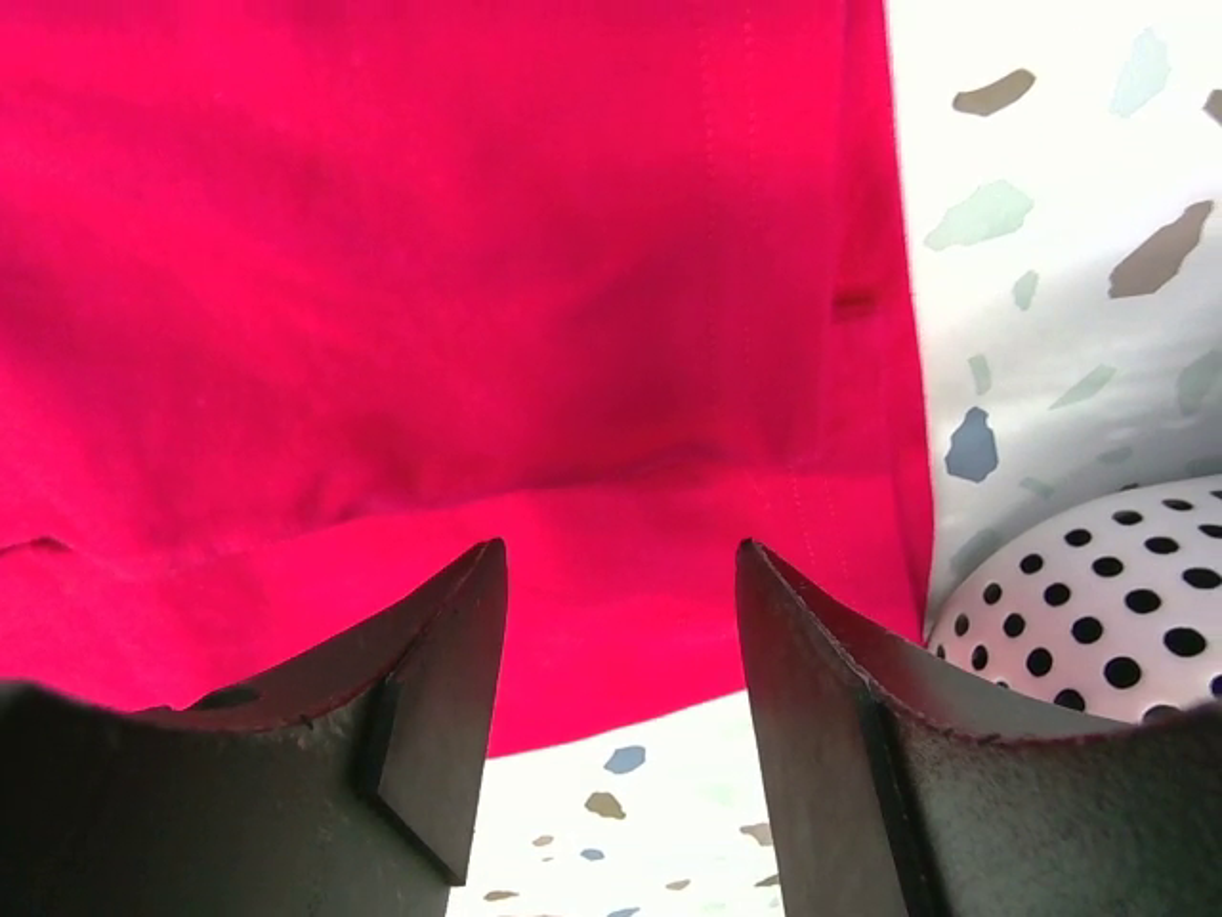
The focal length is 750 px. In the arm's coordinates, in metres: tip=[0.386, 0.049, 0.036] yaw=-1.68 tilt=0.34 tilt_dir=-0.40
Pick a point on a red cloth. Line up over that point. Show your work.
Red cloth: pixel (379, 285)
Going straight down, the gripper lands at: (608, 487)
Offset right in the image: about -0.043 m
Offset up in the image: about 0.050 m
Image right, in the arm's axes = (cos(yaw), sin(yaw)) = (cos(-1.68), sin(-1.68)) = (-0.109, -0.994)
Image up, in the arm's axes = (-sin(yaw), cos(yaw)) = (0.994, -0.109)
Move = offset right * image right + offset up * image up = -0.043 * (-0.109, -0.994) + 0.050 * (0.994, -0.109) = (0.054, 0.037) m
New position = tip + move = (0.386, 0.049) + (0.054, 0.037) = (0.440, 0.086) m
Length of the move = sqrt(0.054^2 + 0.037^2) = 0.065 m
Lined up already (within 0.02 m)? 0.065 >= 0.02, so no
